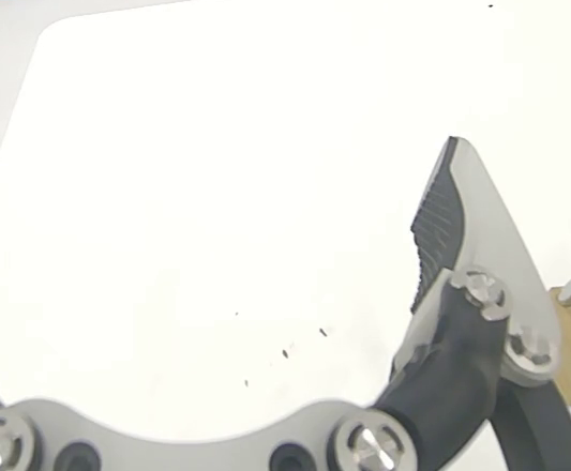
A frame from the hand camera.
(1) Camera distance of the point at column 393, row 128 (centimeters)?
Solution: 37.0
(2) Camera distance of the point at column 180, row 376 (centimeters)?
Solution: 28.7
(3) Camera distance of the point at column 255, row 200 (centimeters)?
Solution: 34.3
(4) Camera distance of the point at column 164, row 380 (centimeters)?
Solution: 28.6
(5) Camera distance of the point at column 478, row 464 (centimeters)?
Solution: 24.8
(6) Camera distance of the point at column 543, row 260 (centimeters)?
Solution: 31.7
